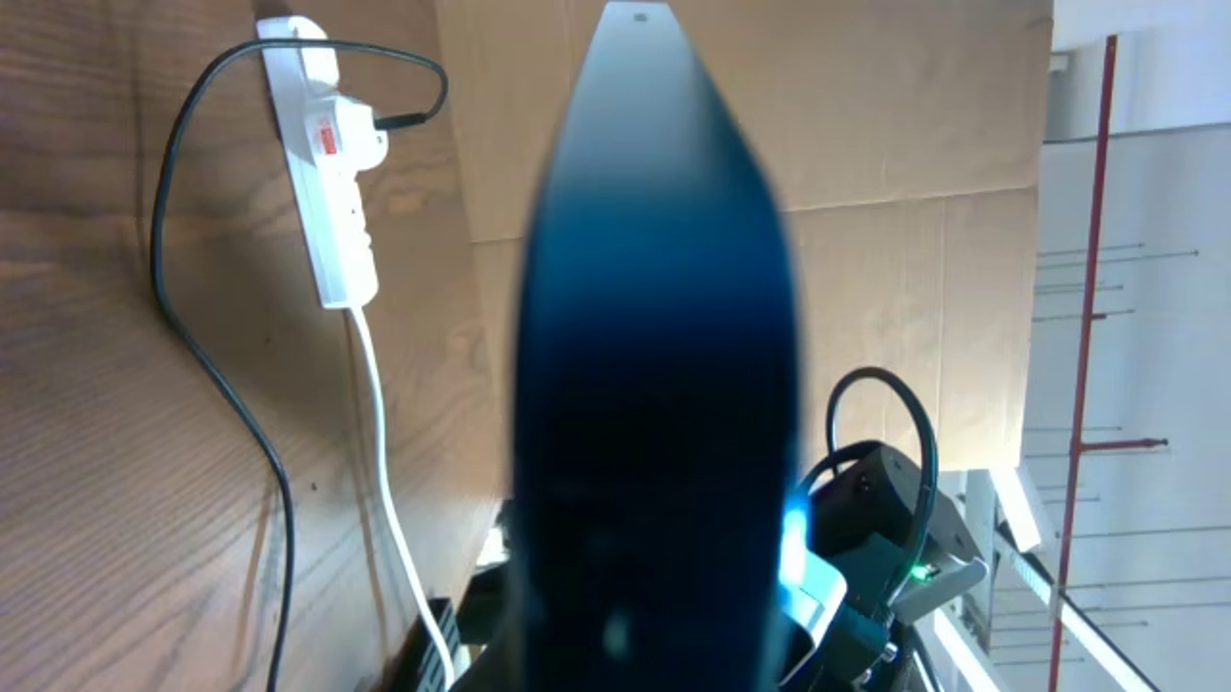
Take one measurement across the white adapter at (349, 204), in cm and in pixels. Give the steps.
Real size: about 18.5 cm
Endpoints: (313, 48), (371, 297)
Size in the image = sqrt((371 - 313)^2 + (297 - 48)^2) = 256 px
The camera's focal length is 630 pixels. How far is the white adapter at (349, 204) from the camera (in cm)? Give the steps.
Distance from the camera = focal length * real size / size in the image = 630 * 18.5 / 256 = 45.5 cm
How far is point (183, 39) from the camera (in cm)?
36.0
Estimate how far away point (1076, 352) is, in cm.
300.7
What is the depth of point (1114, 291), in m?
2.91
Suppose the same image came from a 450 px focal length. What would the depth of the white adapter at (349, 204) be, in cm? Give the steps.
Distance from the camera = focal length * real size / size in the image = 450 * 18.5 / 256 = 32.5 cm
